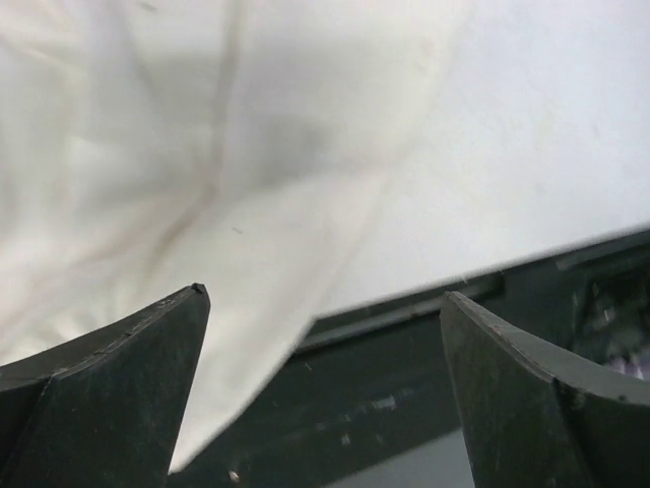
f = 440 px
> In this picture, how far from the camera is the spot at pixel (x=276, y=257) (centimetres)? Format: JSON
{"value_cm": 26.1}
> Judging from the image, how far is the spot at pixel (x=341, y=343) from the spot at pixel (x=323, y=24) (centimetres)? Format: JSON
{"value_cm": 20.0}
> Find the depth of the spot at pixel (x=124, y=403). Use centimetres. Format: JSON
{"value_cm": 9.6}
